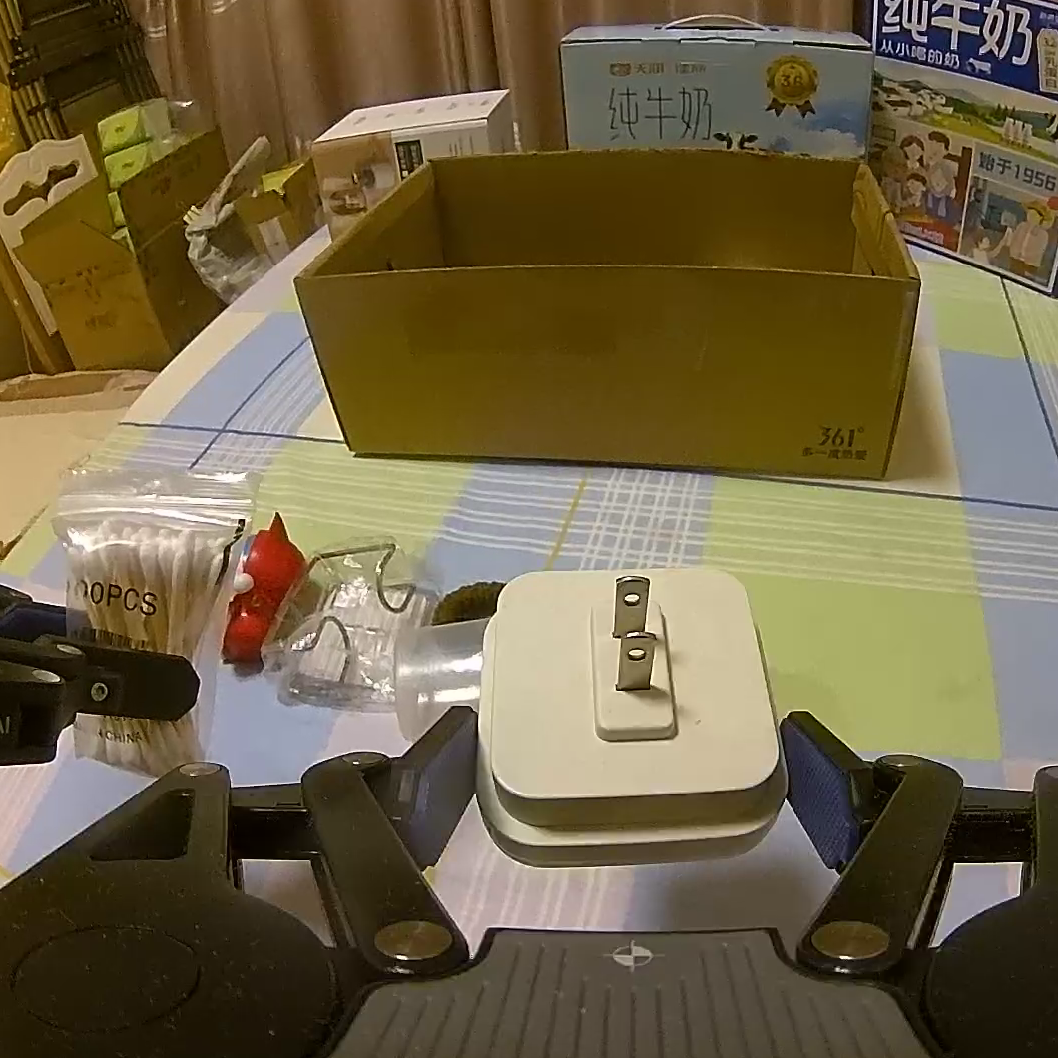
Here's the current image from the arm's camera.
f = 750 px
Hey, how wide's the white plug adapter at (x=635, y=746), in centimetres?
5.1cm
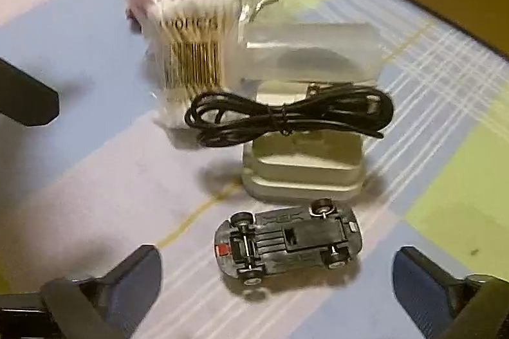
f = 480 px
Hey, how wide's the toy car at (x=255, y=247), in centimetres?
2.8cm
